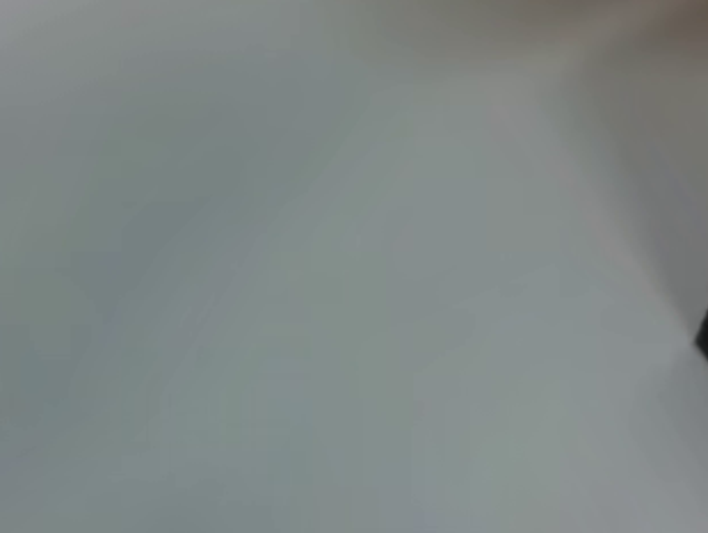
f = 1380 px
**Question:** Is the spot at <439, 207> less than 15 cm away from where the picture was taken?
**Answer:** No

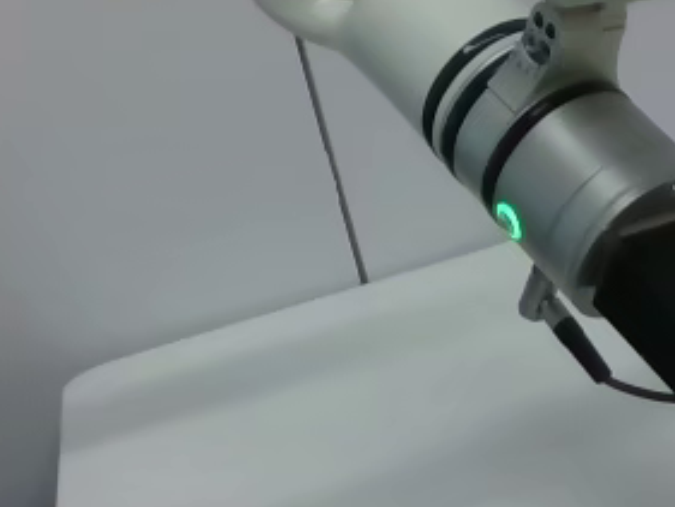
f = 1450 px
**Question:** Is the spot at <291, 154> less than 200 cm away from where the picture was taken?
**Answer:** Yes

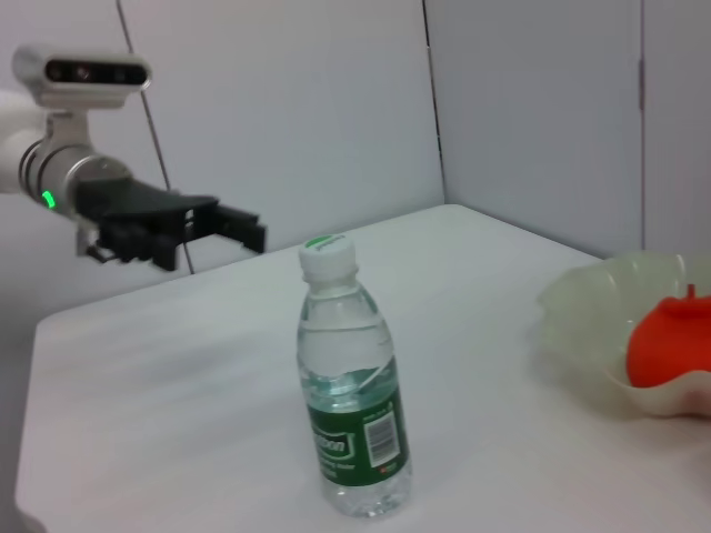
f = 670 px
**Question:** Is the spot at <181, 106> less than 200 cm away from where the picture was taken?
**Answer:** Yes

